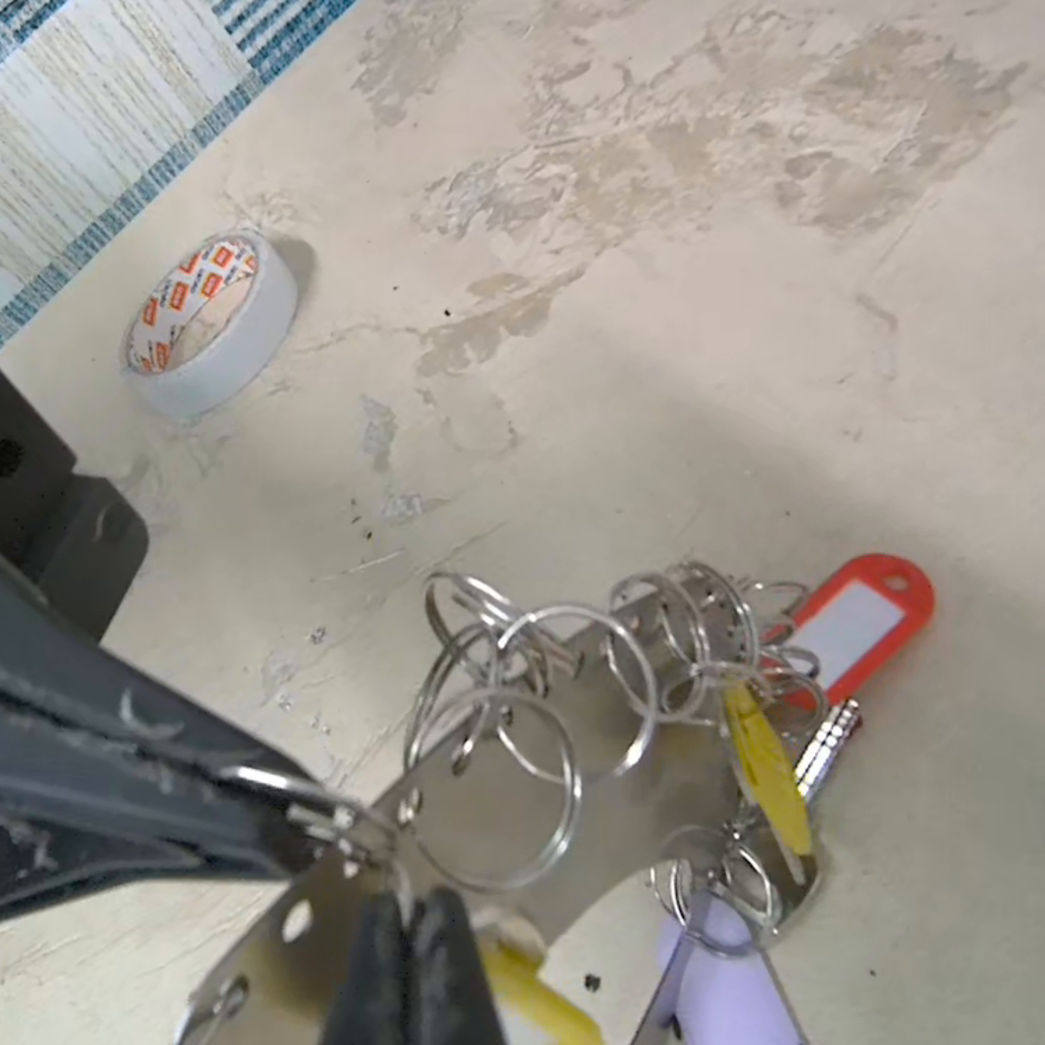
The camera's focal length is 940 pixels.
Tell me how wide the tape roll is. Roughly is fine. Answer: 86 mm.
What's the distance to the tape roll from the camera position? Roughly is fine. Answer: 430 mm.
